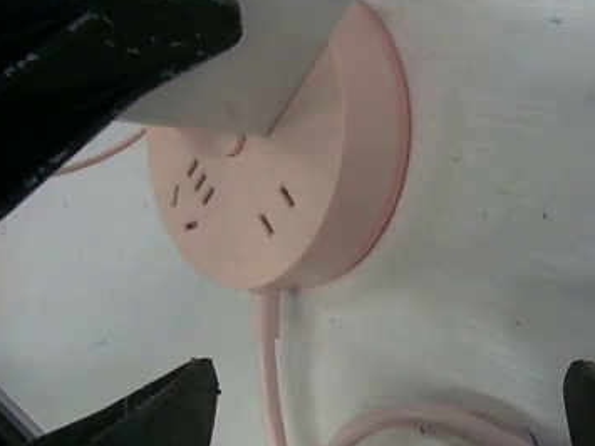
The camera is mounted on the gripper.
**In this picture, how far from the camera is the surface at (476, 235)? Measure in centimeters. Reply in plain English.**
It's roughly 18.0 cm from the lens.

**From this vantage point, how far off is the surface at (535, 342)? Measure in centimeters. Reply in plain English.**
Maybe 16.6 cm.

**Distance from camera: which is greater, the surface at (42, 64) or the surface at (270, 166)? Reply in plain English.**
The surface at (270, 166), I'd say.

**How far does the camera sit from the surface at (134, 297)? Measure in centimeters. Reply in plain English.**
Somewhere near 32.8 cm.

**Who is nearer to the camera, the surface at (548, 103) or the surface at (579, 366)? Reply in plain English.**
The surface at (579, 366), I think.

